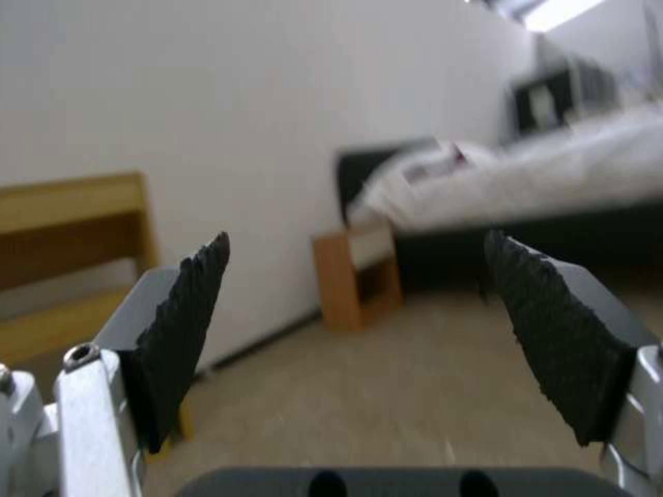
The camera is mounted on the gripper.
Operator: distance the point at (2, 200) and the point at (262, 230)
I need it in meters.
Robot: Approx. 1.21 m
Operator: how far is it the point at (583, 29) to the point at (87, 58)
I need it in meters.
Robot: Approx. 6.37 m
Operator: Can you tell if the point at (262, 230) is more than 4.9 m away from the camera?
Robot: No
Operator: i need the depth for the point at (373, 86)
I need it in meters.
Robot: Approx. 2.83 m
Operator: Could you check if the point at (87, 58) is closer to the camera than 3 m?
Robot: Yes
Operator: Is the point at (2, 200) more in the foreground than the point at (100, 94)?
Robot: Yes
